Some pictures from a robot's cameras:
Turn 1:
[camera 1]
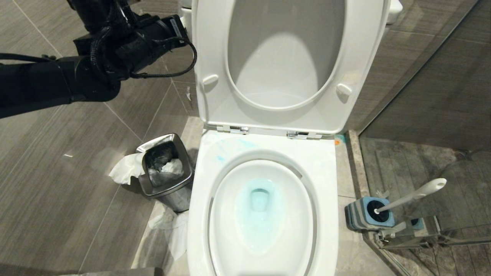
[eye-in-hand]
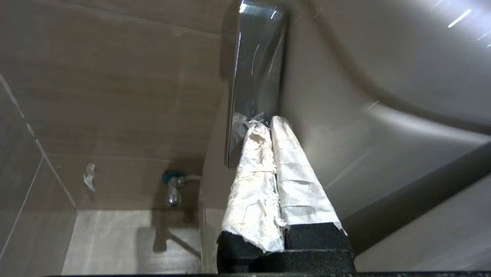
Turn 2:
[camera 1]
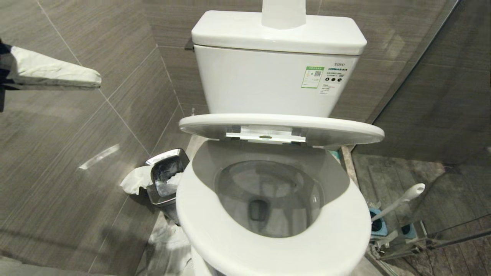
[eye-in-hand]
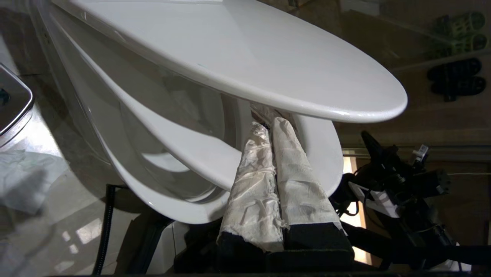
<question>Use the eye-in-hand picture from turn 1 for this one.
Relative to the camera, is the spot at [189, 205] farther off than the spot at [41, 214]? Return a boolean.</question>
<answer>True</answer>
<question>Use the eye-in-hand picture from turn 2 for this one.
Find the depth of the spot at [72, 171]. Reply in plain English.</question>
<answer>It's roughly 0.754 metres from the lens.</answer>
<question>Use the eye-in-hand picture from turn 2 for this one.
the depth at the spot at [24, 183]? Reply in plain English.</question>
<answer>Close to 0.680 metres.</answer>
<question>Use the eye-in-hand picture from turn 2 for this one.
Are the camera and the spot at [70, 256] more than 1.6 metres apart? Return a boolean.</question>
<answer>False</answer>
